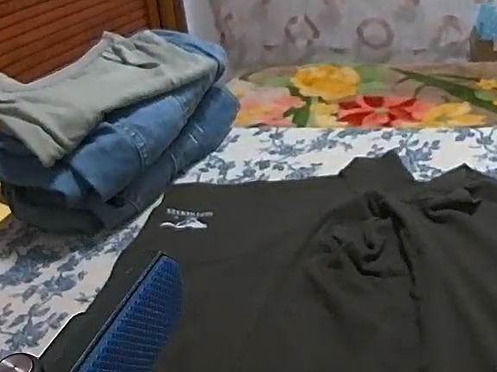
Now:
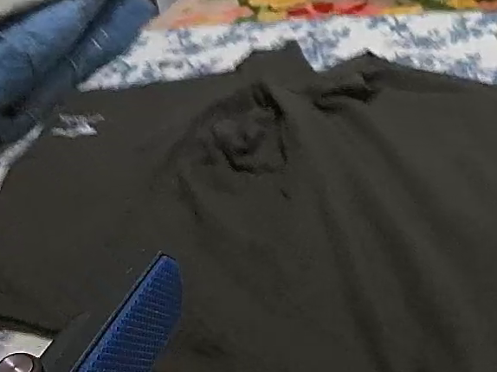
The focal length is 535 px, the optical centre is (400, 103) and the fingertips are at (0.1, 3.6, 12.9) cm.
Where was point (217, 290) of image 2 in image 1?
out of view
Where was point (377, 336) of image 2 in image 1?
out of view
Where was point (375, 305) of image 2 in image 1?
out of view
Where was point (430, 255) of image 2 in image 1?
out of view
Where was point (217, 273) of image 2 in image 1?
[367, 365]
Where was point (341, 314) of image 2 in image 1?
out of view
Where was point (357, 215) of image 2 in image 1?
[484, 316]
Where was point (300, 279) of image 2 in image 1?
[442, 367]
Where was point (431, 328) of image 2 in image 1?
out of view
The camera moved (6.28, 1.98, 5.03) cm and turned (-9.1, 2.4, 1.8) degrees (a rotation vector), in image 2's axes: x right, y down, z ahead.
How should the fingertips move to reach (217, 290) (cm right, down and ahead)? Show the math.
Match in image 1: out of view, so can't triangulate
Depth by eye ≈ 22.7 cm
Right of the camera ≈ -8.5 cm
Down from the camera ≈ 8.7 cm
From the fingertips = (right, down, depth) - fingertips = (-8.5, 8.7, 22.7) - (0.1, 3.6, 12.9) = (-8.6, 5.1, 9.8) cm
Between the fingers? no
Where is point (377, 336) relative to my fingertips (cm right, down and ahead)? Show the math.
Match in image 1: out of view, so can't triangulate
Depth by eye ≈ 20.2 cm
Right of the camera ≈ -0.9 cm
Down from the camera ≈ 9.5 cm
From the fingertips = (right, down, depth) - fingertips = (-0.9, 9.5, 20.2) - (0.1, 3.6, 12.9) = (-1.0, 5.9, 7.3) cm
Between the fingers? no
